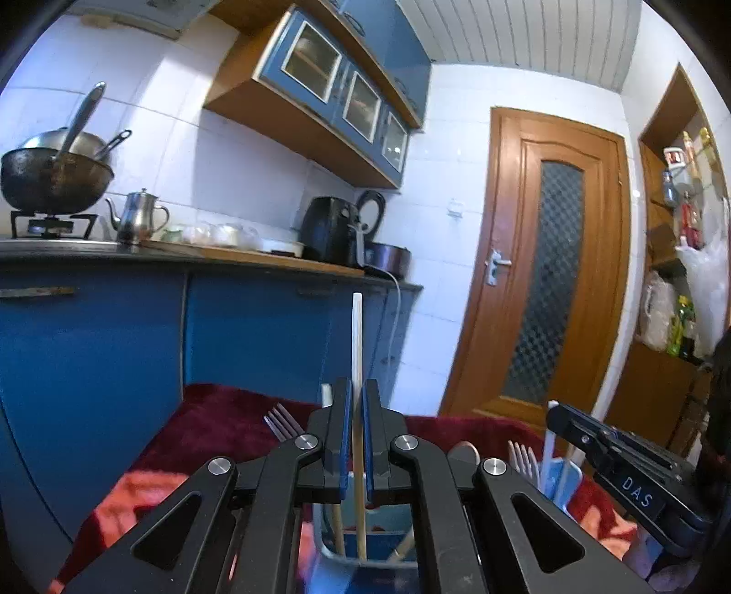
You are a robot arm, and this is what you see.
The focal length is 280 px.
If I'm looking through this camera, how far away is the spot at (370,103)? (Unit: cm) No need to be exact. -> 104 cm
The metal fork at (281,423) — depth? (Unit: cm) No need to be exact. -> 12 cm
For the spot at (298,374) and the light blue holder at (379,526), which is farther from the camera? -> the spot at (298,374)
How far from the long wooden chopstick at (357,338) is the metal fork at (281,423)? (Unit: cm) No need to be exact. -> 5 cm
